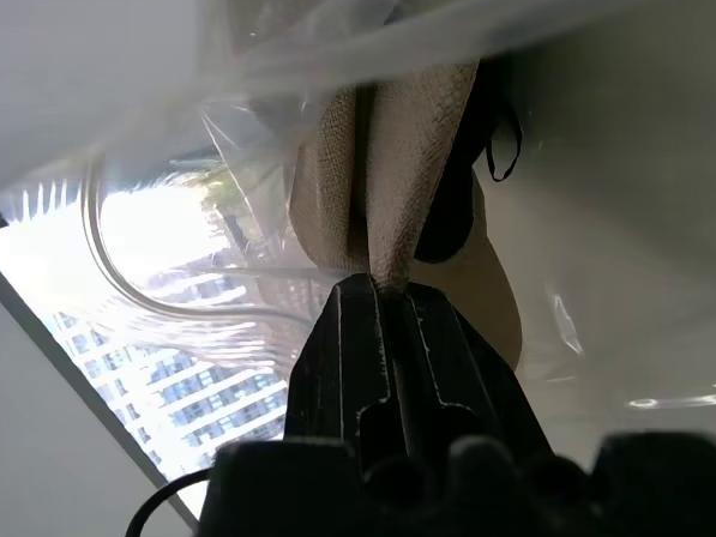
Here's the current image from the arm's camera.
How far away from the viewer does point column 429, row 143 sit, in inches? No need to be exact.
It's roughly 3 in from the lens.

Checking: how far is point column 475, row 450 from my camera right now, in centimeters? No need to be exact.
I'd say 6 cm.

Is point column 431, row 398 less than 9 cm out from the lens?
yes

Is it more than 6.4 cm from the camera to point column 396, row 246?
yes

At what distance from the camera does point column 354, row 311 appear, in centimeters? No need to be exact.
Roughly 8 cm.

